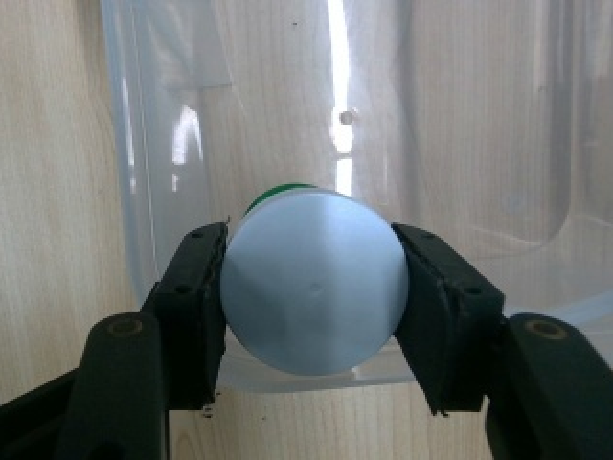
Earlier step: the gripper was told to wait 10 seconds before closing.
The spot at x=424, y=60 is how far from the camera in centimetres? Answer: about 19.8 centimeters
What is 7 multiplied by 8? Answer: 7 multiplied by 8 is 56.
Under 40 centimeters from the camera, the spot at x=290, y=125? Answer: yes
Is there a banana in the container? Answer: No, there isn't.
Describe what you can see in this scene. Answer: A black two-fingered gripper holds a round, pale blue-grey object with a bit of green showing behind it. Below it is a clear plastic container on a light wood-grain surface.
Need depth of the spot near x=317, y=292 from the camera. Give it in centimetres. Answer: about 8.8 centimeters
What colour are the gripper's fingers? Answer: The gripper's fingers are black.
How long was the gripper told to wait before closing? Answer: 10 seconds.
